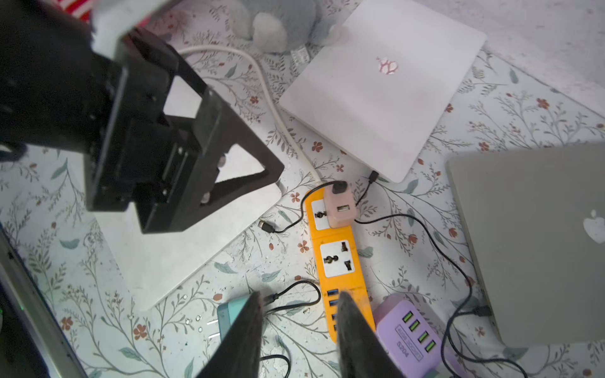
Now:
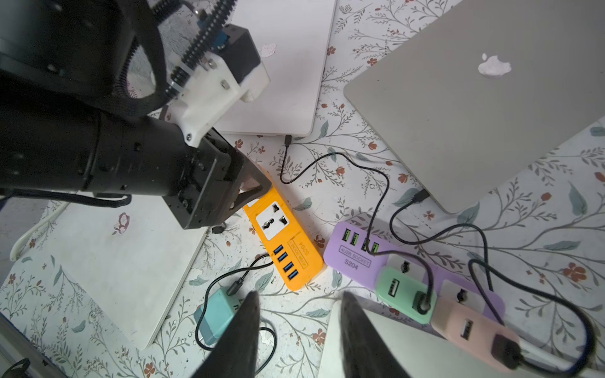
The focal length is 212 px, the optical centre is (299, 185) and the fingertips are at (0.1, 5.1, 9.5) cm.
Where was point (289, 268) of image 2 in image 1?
[336, 317]
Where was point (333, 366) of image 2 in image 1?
out of view
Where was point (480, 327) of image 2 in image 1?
out of view
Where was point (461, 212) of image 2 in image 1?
[511, 347]
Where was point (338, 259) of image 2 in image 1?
[391, 337]
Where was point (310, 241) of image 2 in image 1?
[369, 301]
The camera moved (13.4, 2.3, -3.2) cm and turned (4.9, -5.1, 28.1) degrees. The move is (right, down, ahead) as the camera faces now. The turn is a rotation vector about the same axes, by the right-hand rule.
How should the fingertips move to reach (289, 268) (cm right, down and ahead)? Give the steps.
Same point in image 1: (336, 317)
Lens distortion: small
With the camera's turn undone = (336, 317) rotated by (-4.9, 5.1, -28.1) degrees = (426, 306)
Parallax in x = 426 - 289 = 137 px
Pixels from centre = 426 - 299 = 127 px
Depth = (focal length × move right - pixels from centre × move ahead) / parallax = (212 × 13.4 - 127 × (-3.2)) / 137 = (2840.8 - (-406.4)) / 137 = 3247.2 / 137 = 23.7 cm
Right of the camera ≈ -1.1 cm
Down from the camera ≈ 8.7 cm
Offset = (right, down, depth) - fingertips = (-1.1, 8.7, 23.7) - (0.1, 5.1, 9.5) = (-1.2, 3.6, 14.2) cm
Is that point where the fingertips would close? no
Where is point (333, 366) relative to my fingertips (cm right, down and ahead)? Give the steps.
Same point in image 1: out of view, so can't triangulate
Depth ≈ 21.6 cm
Right of the camera ≈ 3.5 cm
Down from the camera ≈ 17.2 cm
Offset = (right, down, depth) - fingertips = (3.5, 17.2, 21.6) - (0.1, 5.1, 9.5) = (3.4, 12.1, 12.1) cm
Is that point where the fingertips would close? no
